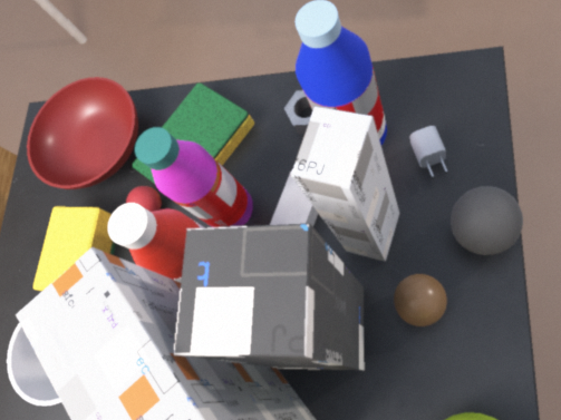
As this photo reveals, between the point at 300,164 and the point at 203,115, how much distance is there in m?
0.263

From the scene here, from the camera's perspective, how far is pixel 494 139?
0.473 m

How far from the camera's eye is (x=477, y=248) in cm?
41.1

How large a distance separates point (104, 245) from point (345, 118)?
326mm

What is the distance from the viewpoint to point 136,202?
528 millimetres

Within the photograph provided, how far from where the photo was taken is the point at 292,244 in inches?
11.24

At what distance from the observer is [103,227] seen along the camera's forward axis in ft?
1.762

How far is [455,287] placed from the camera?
44.2 centimetres

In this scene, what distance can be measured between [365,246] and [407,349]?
0.095m

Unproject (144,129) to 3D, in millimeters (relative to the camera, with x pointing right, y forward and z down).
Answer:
(-152, 596, -90)

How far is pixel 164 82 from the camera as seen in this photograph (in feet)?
5.144

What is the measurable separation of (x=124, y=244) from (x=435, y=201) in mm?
272

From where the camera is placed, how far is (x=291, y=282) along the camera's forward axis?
27.9 centimetres

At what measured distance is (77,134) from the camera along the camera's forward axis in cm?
61.8

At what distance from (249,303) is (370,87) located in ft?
0.722

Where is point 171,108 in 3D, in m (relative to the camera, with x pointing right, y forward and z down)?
(-0.122, 0.595, -0.114)

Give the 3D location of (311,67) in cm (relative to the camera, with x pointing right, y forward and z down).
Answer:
(2.3, 38.8, -10.6)
